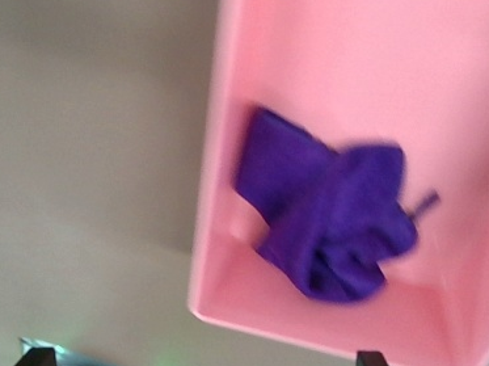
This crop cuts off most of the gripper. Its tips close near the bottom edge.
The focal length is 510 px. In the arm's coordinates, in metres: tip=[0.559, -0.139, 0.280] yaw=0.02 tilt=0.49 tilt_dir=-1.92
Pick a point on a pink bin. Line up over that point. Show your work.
Pink bin: pixel (218, 123)
Where the gripper would land: (295, 62)
Gap right in the picture ≈ -0.040 m
Gap up in the picture ≈ -0.008 m
Picture right, in the arm's axes = (cos(yaw), sin(yaw)) = (cos(0.02), sin(0.02)) = (1.000, 0.020)
Picture up, in the arm's axes = (-sin(yaw), cos(yaw)) = (-0.020, 1.000)
Move = gap right * picture right + gap up * picture up = -0.040 * (1.000, 0.020) + (-0.008) * (-0.020, 1.000) = (-0.040, -0.009) m
Goal = tip + move = (0.559, -0.139) + (-0.040, -0.009) = (0.519, -0.148) m
Distance to move = sqrt((-0.040)^2 + (-0.009)^2) = 0.041 m
Lined up before the move (within 0.02 m)? 0.041 >= 0.02, so no
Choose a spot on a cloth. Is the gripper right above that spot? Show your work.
Cloth: pixel (327, 209)
Where the gripper would land: (295, 62)
Gap right in the picture ≈ 0.035 m
Gap up in the picture ≈ -0.114 m
Picture right, in the arm's axes = (cos(yaw), sin(yaw)) = (cos(0.02), sin(0.02)) = (1.000, 0.020)
Picture up, in the arm's axes = (-sin(yaw), cos(yaw)) = (-0.020, 1.000)
Move = gap right * picture right + gap up * picture up = 0.035 * (1.000, 0.020) + (-0.114) * (-0.020, 1.000) = (0.037, -0.113) m
Goal = tip + move = (0.559, -0.139) + (0.037, -0.113) = (0.596, -0.252) m
Distance to move = sqrt(0.037^2 + (-0.113)^2) = 0.119 m
Lined up (within 0.02 m)? 0.119 >= 0.02, so no
